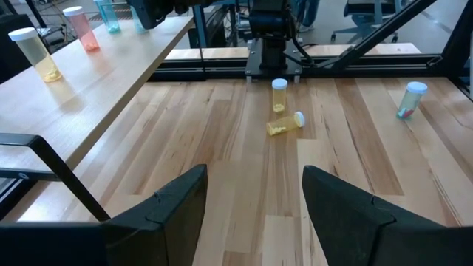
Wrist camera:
Which is closer to your fingertips, the yellow bottle at (279, 82) or the cap at (416, 87)?
=> The yellow bottle.
